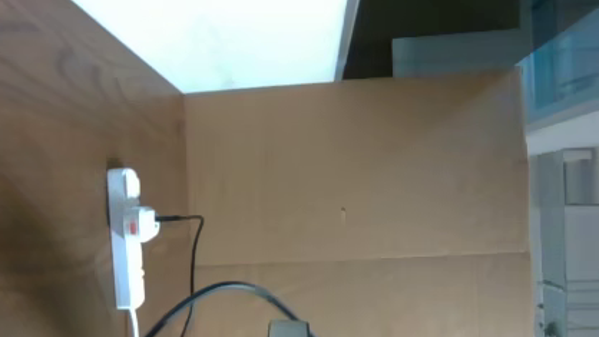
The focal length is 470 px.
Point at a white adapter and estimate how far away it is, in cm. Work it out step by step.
Pixel: (132, 218)
Endpoints: (129, 169), (139, 306)
Apparent size = √((139 - 129)² + (306 - 169)²) = 137 px
Physical size ≈ 20.8 cm
Distance from the camera = focal length · physical size / apparent size = 470 · 20.8 / 137 = 71.4 cm
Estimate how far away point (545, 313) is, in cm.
311.2
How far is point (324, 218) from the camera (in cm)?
107.0
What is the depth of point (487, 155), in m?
1.02
